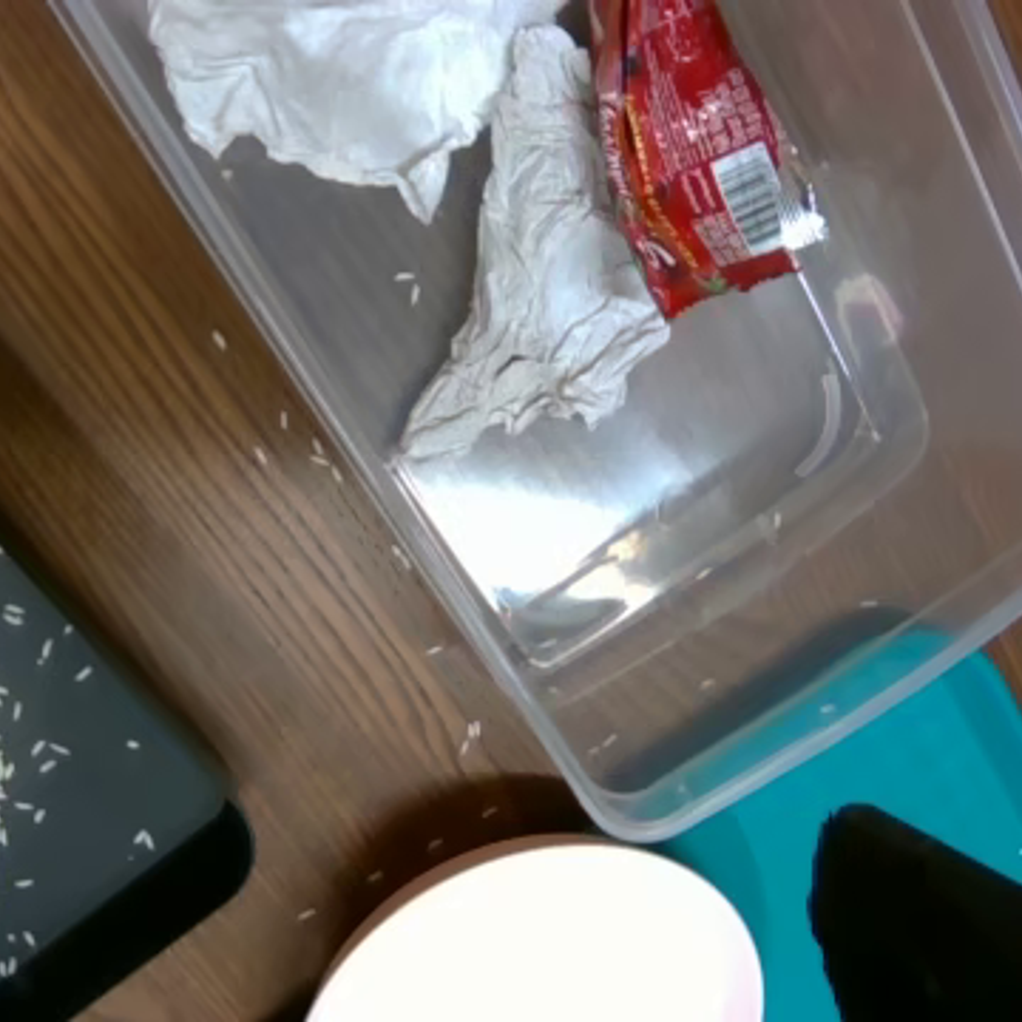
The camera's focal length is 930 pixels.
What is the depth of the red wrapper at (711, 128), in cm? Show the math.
True size: about 5.4 cm
Opposite edges: (608, 170), (769, 105)
Size in pixels = sqrt((769 - 608)^2 + (170 - 105)^2) = 174 px
Depth = focal length * true size / size in pixels = 930 * 5.4 / 174 = 28.9 cm
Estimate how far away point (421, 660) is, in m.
0.342
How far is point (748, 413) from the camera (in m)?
0.338
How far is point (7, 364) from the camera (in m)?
0.303
